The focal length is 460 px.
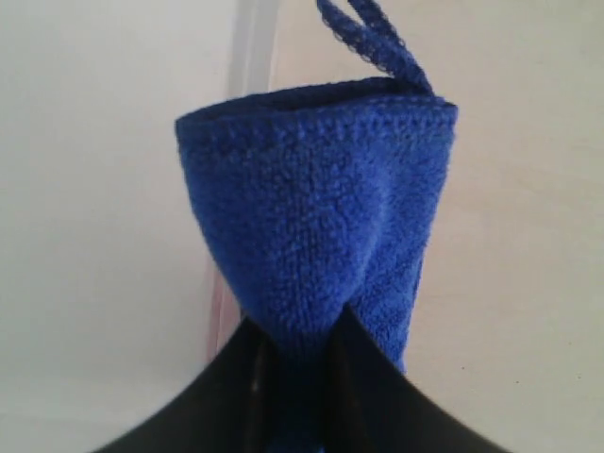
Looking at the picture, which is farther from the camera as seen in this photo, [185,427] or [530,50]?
[530,50]

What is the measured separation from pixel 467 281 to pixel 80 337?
17.0 centimetres

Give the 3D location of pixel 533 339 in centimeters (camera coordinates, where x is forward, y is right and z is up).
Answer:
(20.7, 10.3, -5.8)

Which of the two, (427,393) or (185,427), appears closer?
(185,427)

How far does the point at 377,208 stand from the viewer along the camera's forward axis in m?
0.099

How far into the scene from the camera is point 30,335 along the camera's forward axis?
205mm

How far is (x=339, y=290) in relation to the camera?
0.322 feet

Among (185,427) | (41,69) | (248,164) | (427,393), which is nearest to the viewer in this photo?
(185,427)

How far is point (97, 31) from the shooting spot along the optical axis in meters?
0.174

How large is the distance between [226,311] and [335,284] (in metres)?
0.116

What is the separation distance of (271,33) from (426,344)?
147mm

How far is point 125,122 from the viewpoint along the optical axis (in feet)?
0.598

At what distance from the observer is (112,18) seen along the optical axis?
173mm

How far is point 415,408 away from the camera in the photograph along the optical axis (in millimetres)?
71

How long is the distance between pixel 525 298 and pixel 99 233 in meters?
0.183

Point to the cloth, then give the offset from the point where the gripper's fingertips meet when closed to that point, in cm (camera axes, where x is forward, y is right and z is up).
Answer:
(317,226), offset (-2.7, 0.4, 2.8)

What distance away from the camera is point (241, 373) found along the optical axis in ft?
0.265

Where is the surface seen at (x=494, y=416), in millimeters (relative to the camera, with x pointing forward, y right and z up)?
(217, 89, -96)
